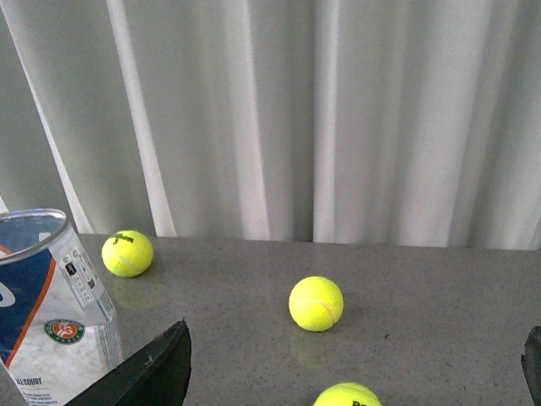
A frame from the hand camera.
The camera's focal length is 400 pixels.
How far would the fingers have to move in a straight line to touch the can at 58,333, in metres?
0.244
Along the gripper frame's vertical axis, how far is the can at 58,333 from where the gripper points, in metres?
down 0.111
